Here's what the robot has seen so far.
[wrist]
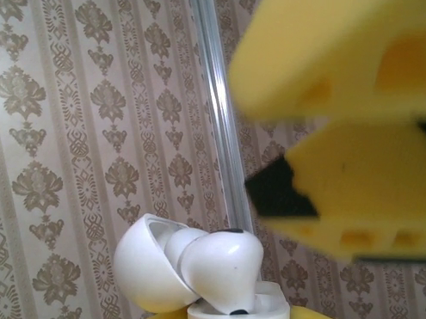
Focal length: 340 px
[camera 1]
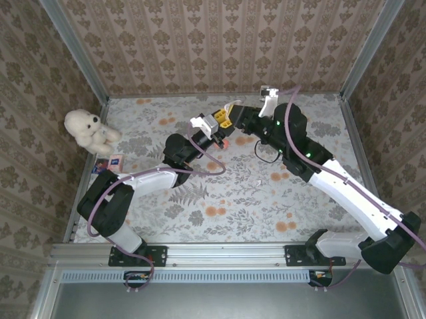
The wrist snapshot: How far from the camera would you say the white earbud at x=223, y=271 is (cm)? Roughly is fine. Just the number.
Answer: 7
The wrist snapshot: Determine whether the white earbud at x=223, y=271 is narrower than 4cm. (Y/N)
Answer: Y
